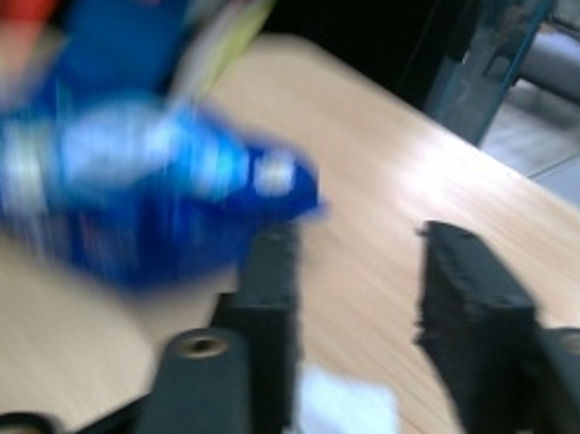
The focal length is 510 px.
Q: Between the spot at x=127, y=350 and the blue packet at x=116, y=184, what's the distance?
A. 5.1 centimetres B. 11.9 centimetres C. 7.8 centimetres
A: C
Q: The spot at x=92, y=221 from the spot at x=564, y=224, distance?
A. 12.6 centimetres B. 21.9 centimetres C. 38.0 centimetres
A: C
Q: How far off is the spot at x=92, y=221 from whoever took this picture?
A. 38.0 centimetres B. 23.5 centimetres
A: B
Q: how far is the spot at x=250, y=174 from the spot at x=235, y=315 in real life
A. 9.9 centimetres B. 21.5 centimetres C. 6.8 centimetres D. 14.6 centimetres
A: B
